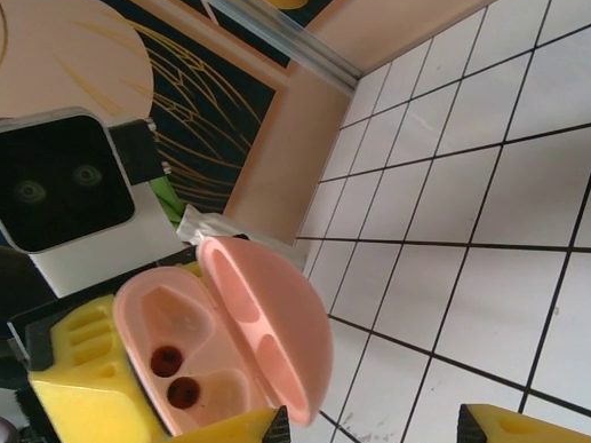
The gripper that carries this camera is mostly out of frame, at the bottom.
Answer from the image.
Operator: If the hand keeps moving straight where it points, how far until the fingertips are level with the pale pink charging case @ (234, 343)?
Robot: 2.9 centimetres
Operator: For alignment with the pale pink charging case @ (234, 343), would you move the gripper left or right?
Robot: Left
